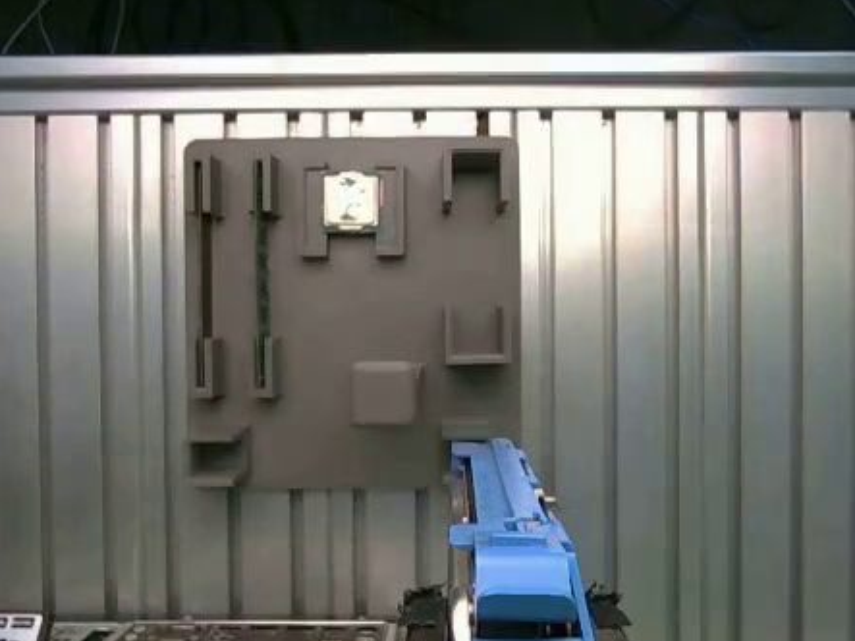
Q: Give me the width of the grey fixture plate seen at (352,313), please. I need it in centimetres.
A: 20.4
